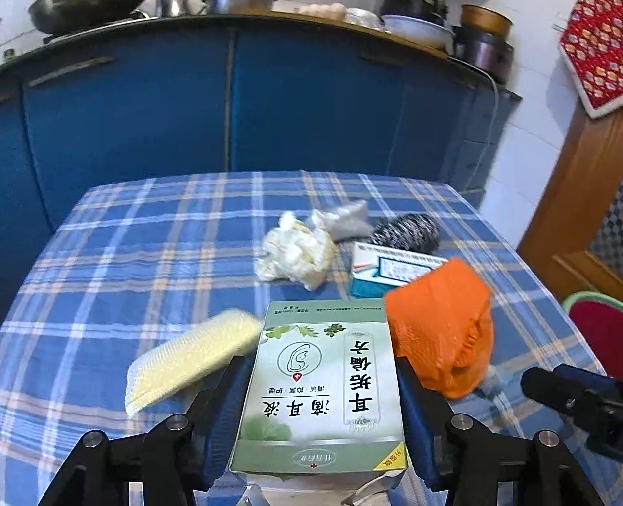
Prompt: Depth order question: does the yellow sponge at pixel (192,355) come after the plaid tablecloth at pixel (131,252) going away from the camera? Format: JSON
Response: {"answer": false}

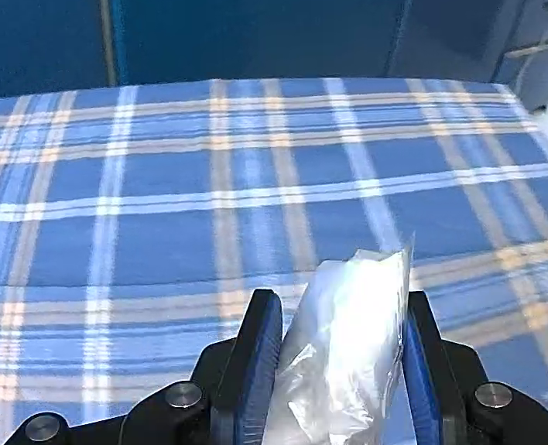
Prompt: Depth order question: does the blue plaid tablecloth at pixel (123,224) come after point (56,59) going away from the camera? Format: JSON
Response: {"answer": false}

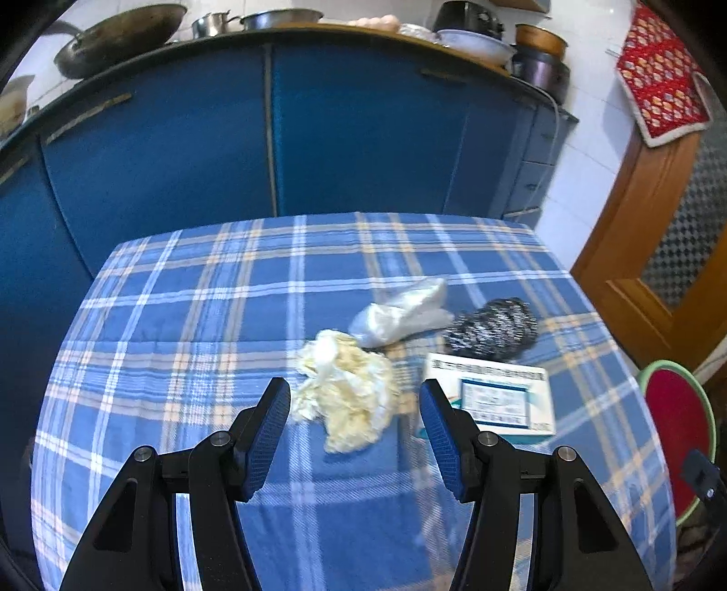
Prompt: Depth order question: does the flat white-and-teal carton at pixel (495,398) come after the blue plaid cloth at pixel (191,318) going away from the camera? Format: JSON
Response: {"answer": false}

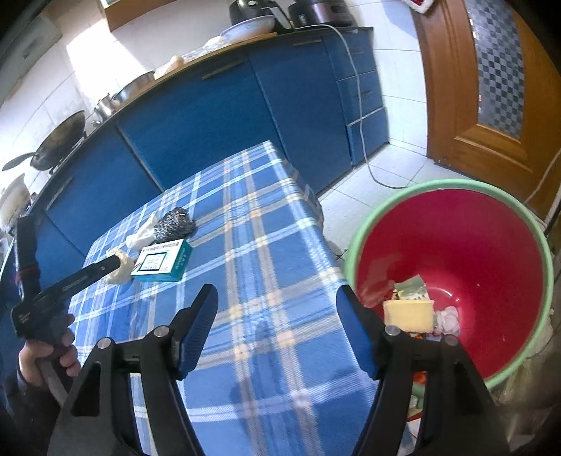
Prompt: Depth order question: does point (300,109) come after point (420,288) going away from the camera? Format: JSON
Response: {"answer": true}

